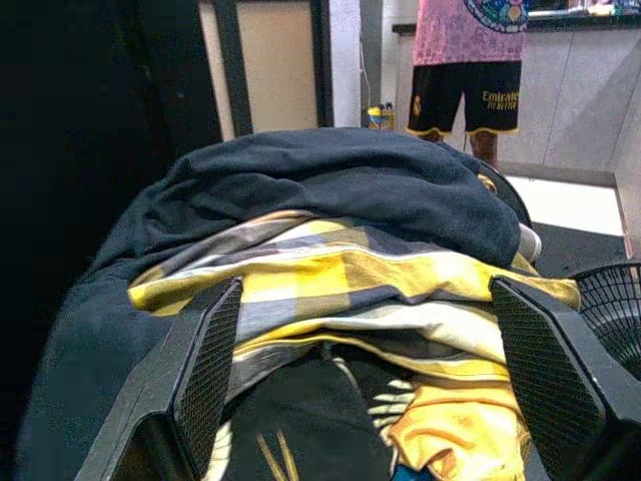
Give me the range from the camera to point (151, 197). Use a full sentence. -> The distance between the lens and point (151, 197) is 37 cm.
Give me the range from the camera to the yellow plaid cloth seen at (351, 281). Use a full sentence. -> The distance between the lens and the yellow plaid cloth seen at (351, 281) is 26 cm.
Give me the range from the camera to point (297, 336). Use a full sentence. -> The distance between the lens and point (297, 336) is 23 cm.
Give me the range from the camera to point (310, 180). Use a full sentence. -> The distance between the lens and point (310, 180) is 33 cm.
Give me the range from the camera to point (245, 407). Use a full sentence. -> The distance between the lens and point (245, 407) is 22 cm.
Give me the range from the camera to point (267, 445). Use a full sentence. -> The distance between the lens and point (267, 445) is 20 cm.
